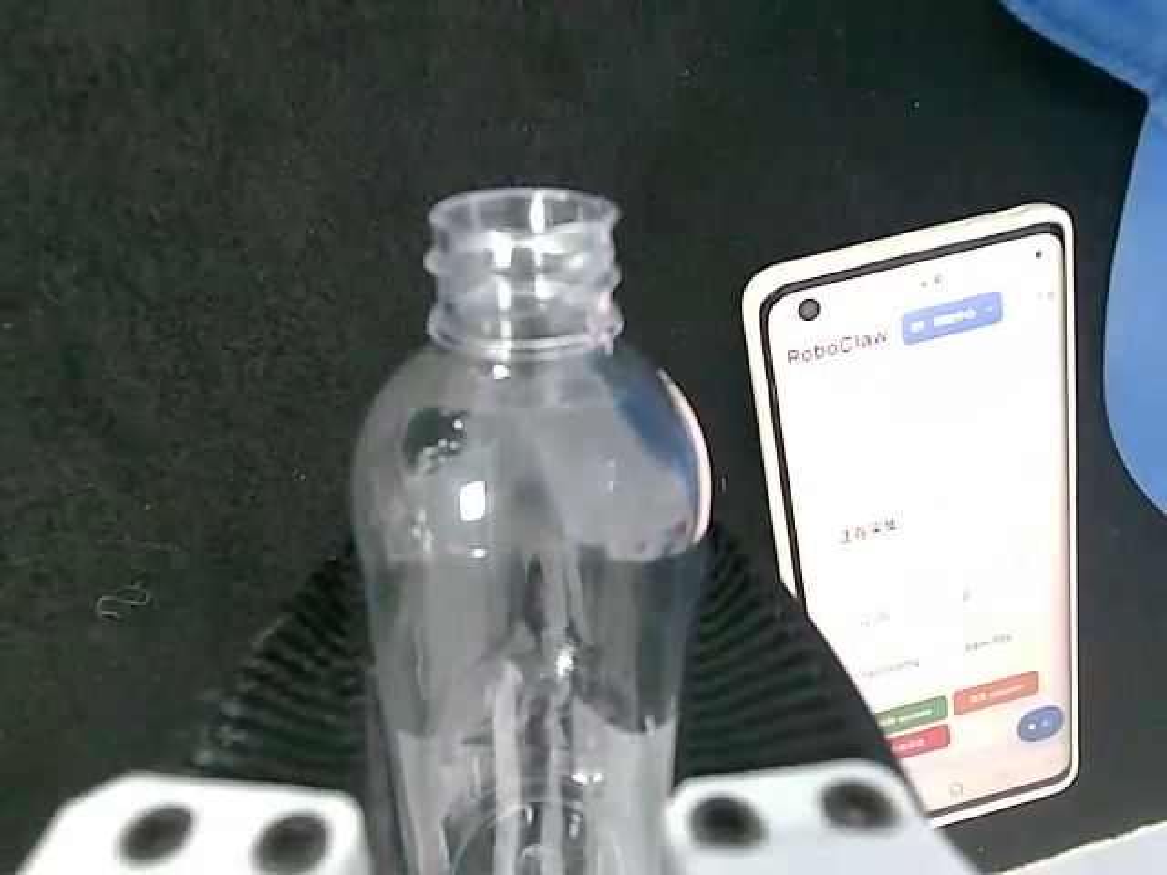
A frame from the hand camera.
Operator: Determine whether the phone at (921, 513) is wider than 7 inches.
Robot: no
